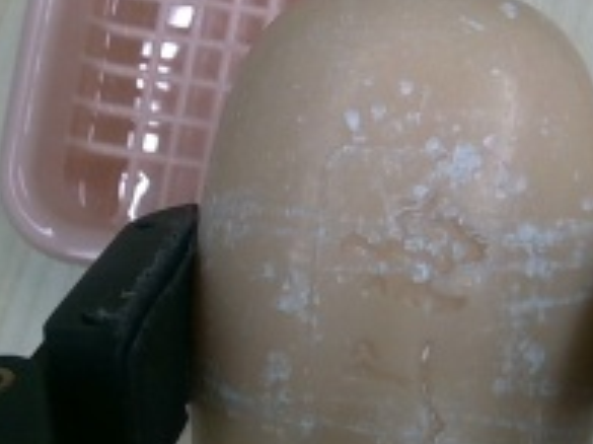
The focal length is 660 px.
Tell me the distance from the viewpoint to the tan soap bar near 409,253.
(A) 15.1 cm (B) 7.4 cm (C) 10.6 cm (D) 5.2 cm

B

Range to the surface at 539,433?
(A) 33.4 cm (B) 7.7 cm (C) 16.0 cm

B

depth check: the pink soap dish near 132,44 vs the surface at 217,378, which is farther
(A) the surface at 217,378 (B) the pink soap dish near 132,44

B

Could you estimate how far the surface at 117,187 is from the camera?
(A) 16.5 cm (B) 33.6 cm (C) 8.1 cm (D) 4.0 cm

A

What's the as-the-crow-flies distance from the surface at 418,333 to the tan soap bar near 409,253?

0.9 cm

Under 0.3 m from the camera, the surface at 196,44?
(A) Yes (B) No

A

